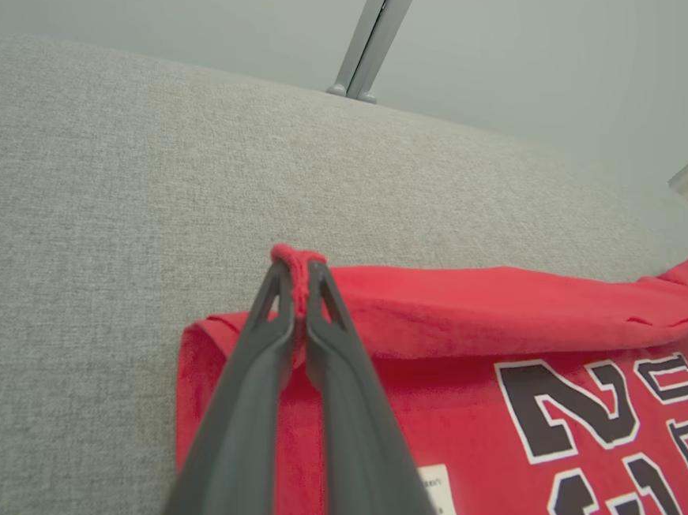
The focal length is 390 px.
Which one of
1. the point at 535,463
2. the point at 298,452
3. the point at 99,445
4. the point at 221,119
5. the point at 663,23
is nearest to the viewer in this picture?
the point at 99,445

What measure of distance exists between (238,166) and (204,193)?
0.035 meters

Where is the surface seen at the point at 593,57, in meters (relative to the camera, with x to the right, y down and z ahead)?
(0.510, -0.411, 0.847)

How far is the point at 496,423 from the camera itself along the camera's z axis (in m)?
0.181

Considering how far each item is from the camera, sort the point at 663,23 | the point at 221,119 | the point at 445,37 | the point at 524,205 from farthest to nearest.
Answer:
1. the point at 663,23
2. the point at 445,37
3. the point at 524,205
4. the point at 221,119

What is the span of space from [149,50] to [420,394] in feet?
2.182

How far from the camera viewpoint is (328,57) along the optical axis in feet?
2.270

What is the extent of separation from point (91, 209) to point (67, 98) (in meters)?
0.102

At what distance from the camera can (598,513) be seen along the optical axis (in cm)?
17.4

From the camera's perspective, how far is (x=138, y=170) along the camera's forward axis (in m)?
0.189

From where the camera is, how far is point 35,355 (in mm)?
117

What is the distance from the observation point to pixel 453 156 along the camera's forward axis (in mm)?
356

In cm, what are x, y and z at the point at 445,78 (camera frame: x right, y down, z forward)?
(19.6, -35.2, 78.6)

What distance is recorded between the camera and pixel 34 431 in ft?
0.343

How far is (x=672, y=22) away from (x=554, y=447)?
1.025 meters

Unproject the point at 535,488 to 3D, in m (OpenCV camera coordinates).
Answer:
(0.079, 0.097, 0.170)

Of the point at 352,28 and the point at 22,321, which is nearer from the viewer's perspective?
the point at 22,321

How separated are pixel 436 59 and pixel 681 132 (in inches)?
31.36

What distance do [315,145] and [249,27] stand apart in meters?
0.467

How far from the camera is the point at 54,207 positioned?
15.4 centimetres

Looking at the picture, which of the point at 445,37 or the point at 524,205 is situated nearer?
the point at 524,205

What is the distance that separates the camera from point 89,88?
222 millimetres

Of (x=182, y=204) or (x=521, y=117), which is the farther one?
(x=521, y=117)
